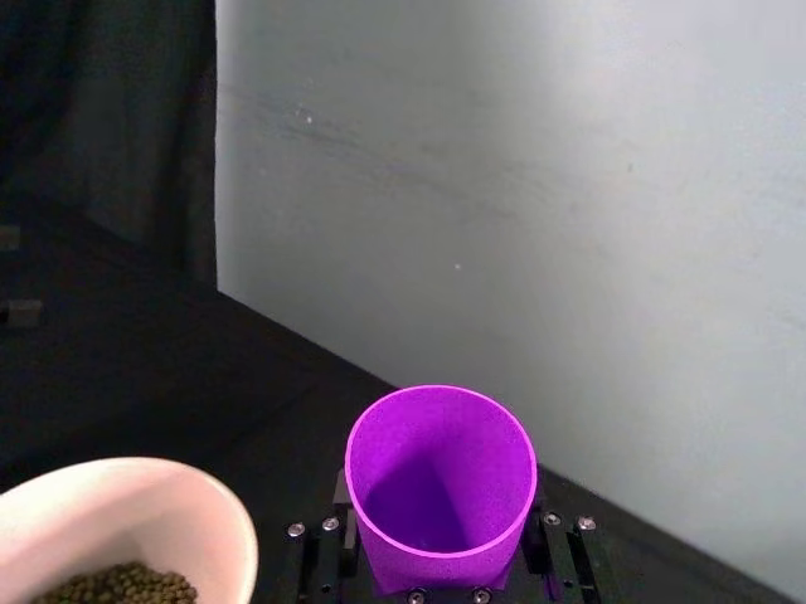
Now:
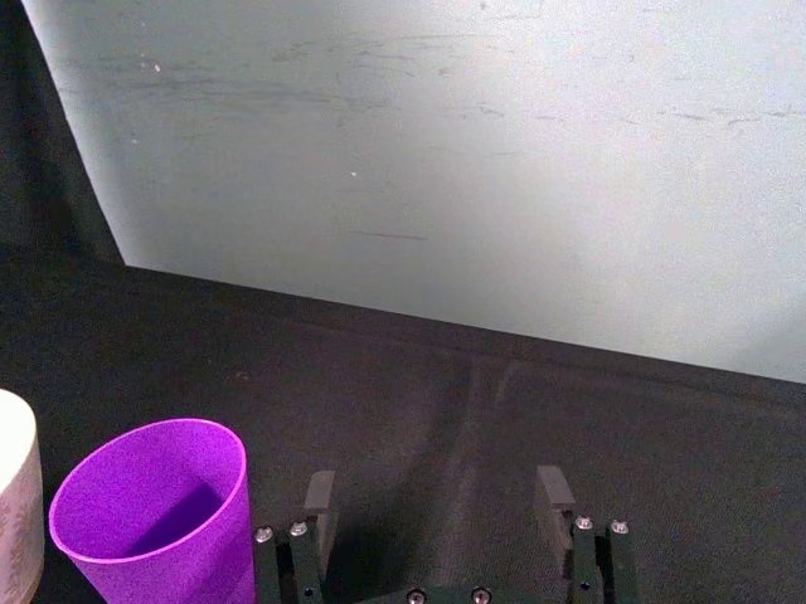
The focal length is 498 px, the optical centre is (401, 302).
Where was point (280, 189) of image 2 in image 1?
[384, 256]
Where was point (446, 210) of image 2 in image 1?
[535, 326]
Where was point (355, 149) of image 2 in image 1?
[468, 245]
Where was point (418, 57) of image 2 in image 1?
[555, 189]
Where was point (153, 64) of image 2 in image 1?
[306, 115]
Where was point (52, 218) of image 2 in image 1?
[170, 219]
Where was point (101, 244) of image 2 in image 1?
[204, 253]
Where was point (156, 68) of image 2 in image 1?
[308, 119]
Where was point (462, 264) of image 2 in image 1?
[534, 377]
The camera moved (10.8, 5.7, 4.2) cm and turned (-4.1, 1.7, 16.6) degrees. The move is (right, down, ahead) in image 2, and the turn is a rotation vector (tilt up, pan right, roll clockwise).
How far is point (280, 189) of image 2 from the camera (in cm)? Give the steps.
In image 1: (384, 256)
Lens distortion: small
Without the rotation = (384, 256) rotated by (4.1, -1.7, -16.6) degrees = (351, 229)
Parallax in x = 351 − 280 = 71 px
Pixels from centre = 351 − 401 = -50 px
Depth = (focal length × move right − pixels from centre × move ahead) ÷ parallax = (498 × 10.8 − (-50) × 4.2) ÷ 71 = (5378.4 − (-210)) ÷ 71 = 5588.4 ÷ 71 = 78.7 cm
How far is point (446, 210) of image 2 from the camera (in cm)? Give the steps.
In image 1: (535, 326)
Lens distortion: small
Without the rotation = (535, 326) rotated by (4.1, -1.7, -16.6) degrees = (516, 254)
Parallax in x = 516 − 446 = 70 px
Pixels from centre = 516 − 401 = 115 px
Depth = (focal length × move right − pixels from centre × move ahead) ÷ parallax = (498 × 10.8 − 115 × 4.2) ÷ 70 = (5378.4 − 483) ÷ 70 = 4895.4 ÷ 70 = 69.9 cm
